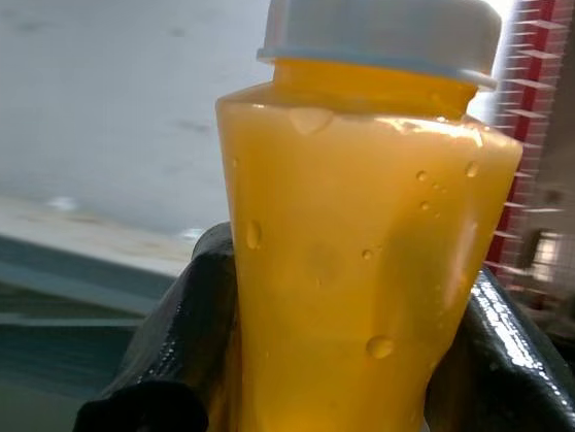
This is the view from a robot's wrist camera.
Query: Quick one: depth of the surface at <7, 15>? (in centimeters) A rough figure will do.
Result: About 83 cm from the camera.
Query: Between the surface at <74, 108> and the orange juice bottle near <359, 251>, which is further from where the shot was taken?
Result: The surface at <74, 108>, I'd say.
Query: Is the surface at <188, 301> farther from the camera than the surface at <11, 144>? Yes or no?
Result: No
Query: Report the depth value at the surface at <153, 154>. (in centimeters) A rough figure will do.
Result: I'd say 85 cm.
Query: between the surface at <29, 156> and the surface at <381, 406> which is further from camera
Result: That would be the surface at <29, 156>.
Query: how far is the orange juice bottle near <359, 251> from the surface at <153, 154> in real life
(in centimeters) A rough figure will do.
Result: Roughly 86 cm in a straight line.
